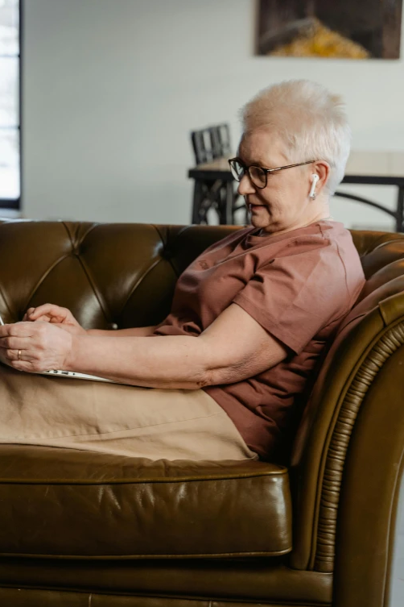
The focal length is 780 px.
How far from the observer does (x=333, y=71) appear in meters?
5.86

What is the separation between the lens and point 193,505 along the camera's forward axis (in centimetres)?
127

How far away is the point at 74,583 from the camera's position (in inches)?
52.0

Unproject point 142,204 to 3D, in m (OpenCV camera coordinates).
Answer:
(-0.47, -0.78, 6.22)

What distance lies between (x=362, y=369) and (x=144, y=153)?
16.7 ft

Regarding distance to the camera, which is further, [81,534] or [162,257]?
[162,257]

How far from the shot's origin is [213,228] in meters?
1.96

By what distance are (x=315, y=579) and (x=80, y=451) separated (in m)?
0.47

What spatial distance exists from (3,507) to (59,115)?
5.26 meters

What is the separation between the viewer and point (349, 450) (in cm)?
126

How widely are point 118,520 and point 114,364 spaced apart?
0.28 metres

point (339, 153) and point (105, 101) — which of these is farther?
point (105, 101)

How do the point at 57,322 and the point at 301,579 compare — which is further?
the point at 57,322

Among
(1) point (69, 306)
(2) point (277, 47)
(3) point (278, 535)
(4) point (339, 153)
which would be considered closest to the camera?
(3) point (278, 535)

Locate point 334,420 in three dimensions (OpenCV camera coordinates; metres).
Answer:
(0.21, 0.19, 1.26)

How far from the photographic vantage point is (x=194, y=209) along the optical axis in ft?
12.9

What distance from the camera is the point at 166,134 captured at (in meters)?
6.09

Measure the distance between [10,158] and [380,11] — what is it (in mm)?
3088

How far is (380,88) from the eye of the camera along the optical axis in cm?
585

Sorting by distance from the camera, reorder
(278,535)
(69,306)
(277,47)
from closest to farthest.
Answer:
(278,535), (69,306), (277,47)

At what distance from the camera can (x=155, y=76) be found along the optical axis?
6021mm

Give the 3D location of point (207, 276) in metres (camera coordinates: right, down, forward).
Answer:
(0.01, -0.06, 1.63)

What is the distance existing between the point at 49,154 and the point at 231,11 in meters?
1.78
